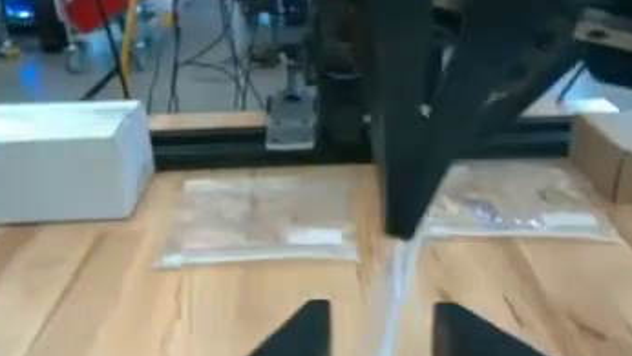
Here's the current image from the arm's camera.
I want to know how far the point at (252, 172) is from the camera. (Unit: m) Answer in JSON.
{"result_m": 0.611}

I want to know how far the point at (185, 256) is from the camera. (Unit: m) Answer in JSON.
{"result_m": 0.475}

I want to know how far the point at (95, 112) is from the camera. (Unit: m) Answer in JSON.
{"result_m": 0.553}

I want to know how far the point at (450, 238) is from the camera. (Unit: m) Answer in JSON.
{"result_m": 0.486}

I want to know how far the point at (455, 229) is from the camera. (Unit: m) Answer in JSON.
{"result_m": 0.497}

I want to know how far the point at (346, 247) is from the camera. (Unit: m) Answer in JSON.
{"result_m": 0.477}

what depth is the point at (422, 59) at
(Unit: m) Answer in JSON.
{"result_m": 0.171}

